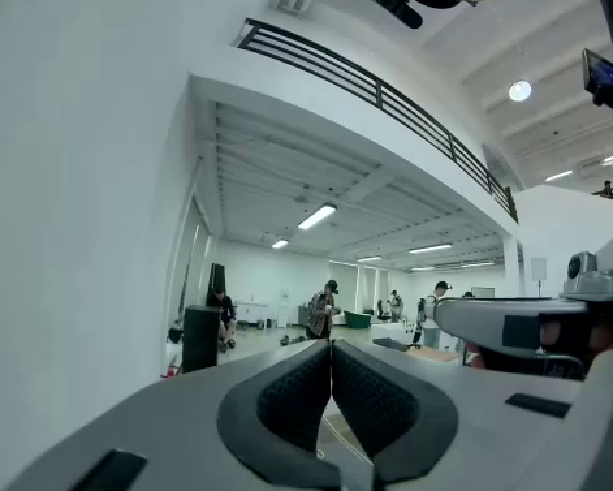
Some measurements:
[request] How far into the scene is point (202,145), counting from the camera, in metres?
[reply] 1.818
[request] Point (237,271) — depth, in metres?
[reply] 5.706
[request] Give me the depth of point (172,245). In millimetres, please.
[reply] 1795
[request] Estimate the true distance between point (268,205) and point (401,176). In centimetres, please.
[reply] 236.0
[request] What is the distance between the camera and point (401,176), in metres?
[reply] 2.199
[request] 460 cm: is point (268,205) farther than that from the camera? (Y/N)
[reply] N
